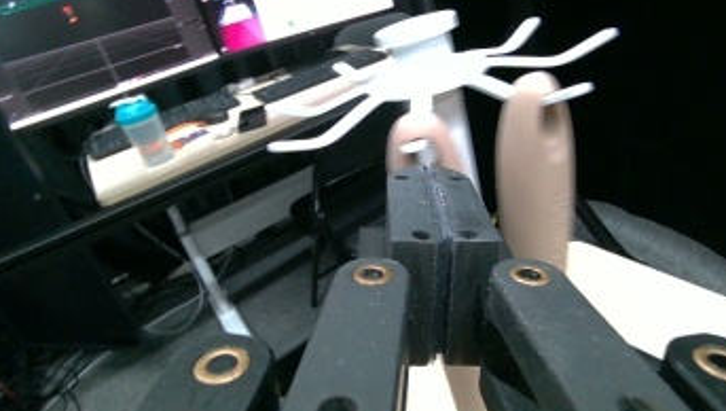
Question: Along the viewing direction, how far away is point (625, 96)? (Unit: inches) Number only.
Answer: 50.2

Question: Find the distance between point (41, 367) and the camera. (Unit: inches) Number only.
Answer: 68.2

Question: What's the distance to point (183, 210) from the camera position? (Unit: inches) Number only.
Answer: 62.8

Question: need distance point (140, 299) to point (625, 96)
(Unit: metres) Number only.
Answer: 1.983

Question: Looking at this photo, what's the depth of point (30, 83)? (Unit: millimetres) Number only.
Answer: 1280

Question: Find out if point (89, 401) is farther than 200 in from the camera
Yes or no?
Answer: No.

